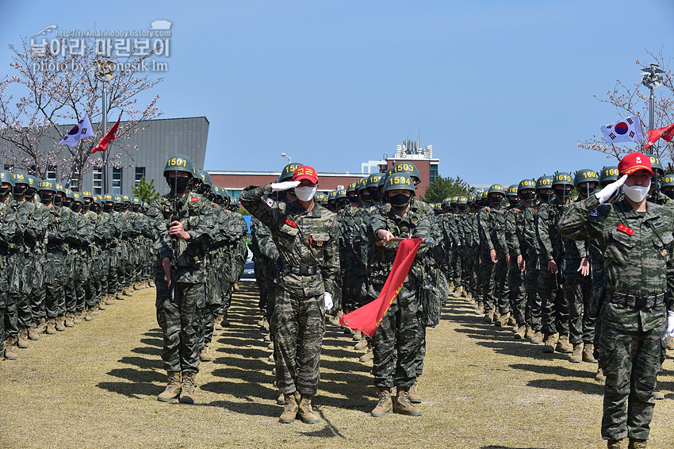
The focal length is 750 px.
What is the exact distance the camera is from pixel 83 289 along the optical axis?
16906 millimetres

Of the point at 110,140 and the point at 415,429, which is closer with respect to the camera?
the point at 415,429

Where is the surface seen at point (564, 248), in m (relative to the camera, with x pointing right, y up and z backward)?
(3.66, -0.39, -11.99)

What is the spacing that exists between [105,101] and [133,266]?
11817 millimetres

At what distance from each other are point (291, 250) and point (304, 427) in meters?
1.96

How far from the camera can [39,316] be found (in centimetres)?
1451

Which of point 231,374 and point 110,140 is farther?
point 110,140

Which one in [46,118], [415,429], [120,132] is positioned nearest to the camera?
[415,429]

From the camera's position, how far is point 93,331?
15570 mm

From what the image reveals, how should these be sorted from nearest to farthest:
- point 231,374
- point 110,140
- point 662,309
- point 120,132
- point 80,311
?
point 662,309 < point 231,374 < point 80,311 < point 110,140 < point 120,132

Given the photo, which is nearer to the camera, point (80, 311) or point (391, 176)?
point (391, 176)

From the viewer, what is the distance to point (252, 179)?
7556 centimetres

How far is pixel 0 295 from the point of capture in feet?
38.0

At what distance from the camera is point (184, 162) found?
31.6ft

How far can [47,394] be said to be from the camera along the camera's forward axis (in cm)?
956

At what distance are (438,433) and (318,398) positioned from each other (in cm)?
221

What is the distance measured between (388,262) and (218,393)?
2.97 metres

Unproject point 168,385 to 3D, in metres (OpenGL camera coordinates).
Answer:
(-2.13, -2.03, -9.44)

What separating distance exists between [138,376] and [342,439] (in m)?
4.49

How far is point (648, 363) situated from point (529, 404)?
275 centimetres

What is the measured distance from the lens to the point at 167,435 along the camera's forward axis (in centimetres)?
764

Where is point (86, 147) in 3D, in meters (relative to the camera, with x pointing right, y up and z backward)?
(-13.90, 4.24, -41.34)

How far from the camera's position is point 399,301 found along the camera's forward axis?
8758 millimetres
